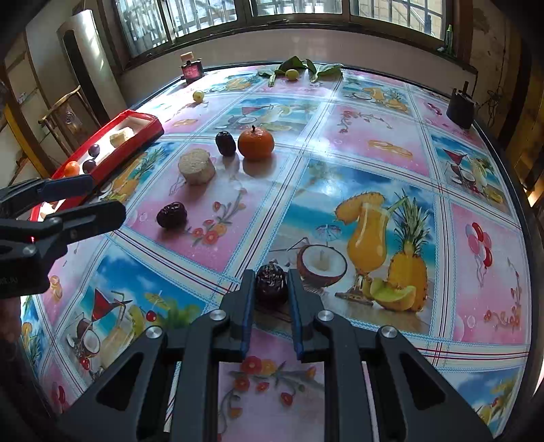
the dark wrinkled date at pixel x=271, y=281/the table at pixel x=374, y=153 farther from lens = table
the surface at x=299, y=158 camera range (inches) = 7.4
camera-nearest of the surface at x=294, y=252 and the surface at x=258, y=137 = surface at x=294, y=252
camera range to the surface at x=161, y=126 (inches) = 10.2
closer one (the surface at x=357, y=319, the surface at x=224, y=117) = surface at x=357, y=319
real distance the dark wrinkled date at pixel x=271, y=281 to the table at pixel x=374, y=153 (inches) = 6.4
